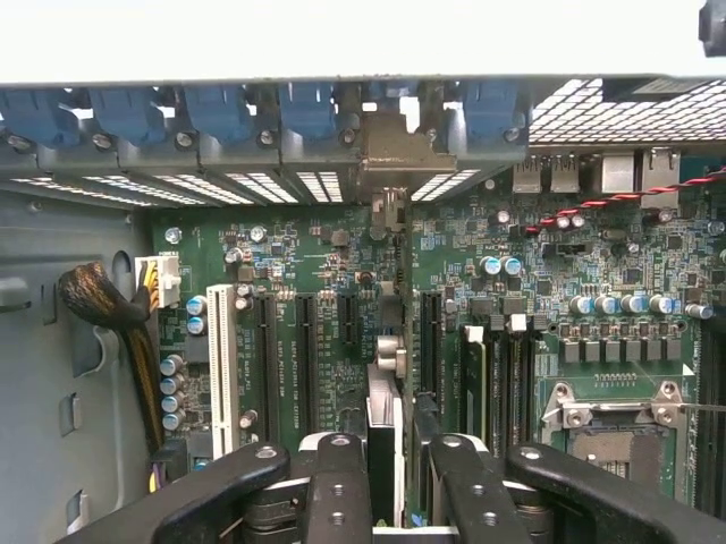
Query: Where along the depth axis is the green motherboard at pixel (566, 272), counting from the camera (m)? A rough figure will do. Leave out the unit.
Result: 0.22
Query: Looking at this photo, what's the depth of the gpu at pixel (386, 419) (m)? A rough figure will do. Leave out the unit.
Result: 0.13
Query: what depth is pixel (584, 186) at
Give it in m. A rough figure will do. Leave out the unit.
Result: 0.21
Query: Looking at this photo, what's the depth of pixel (705, 383) (m)? A rough figure will do. Leave out the unit.
Result: 0.23
Query: Please tell me the depth of pixel (656, 169) as seen from the camera. Give it in m. A rough figure will do. Leave out the unit.
Result: 0.19
Query: Find the distance between pixel (256, 479) and the camera. Give it in m. A rough figure will do. Leave out the unit.
Result: 0.09
Query: I'd like the distance from the camera to pixel (480, 95). Give it in m. A rough figure will do. Leave out the unit.
Result: 0.10
